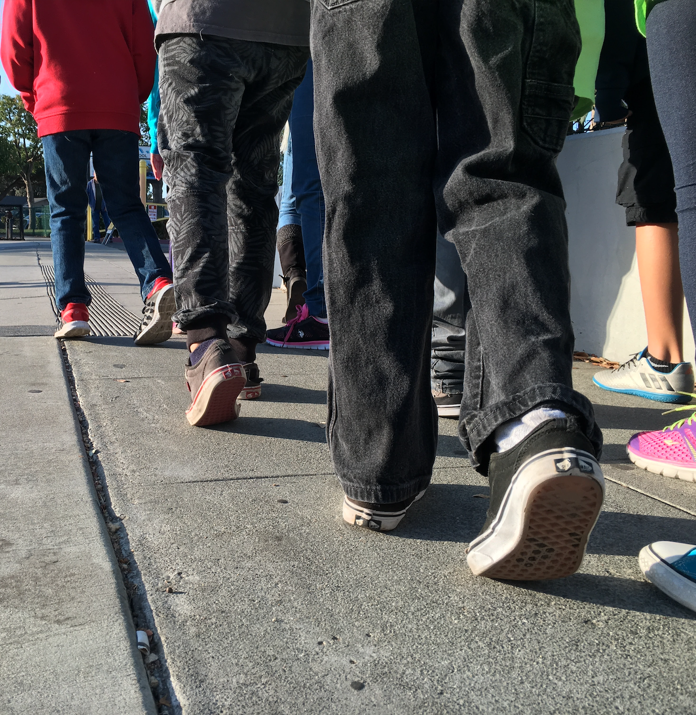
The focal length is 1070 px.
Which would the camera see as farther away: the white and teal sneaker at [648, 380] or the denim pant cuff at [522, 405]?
The white and teal sneaker
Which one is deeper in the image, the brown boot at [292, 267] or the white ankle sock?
The brown boot
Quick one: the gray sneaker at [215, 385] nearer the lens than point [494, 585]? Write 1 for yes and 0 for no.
0
